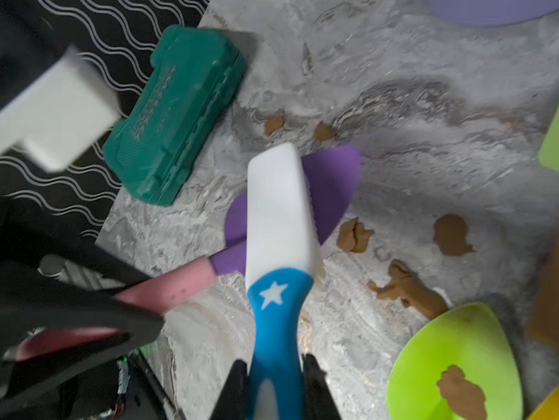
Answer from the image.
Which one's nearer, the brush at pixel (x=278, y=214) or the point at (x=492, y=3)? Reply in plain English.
That's the brush at pixel (x=278, y=214).
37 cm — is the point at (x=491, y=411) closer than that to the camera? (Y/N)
Y
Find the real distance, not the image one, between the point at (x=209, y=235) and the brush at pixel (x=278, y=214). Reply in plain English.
Approximately 23.4 cm.
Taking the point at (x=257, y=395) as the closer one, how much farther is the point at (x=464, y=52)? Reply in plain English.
I'd say 17.0 cm.
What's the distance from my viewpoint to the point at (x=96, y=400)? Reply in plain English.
I'd say 31.7 cm.
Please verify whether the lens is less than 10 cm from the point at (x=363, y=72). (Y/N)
N
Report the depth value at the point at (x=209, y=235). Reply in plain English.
About 35.1 cm from the camera.
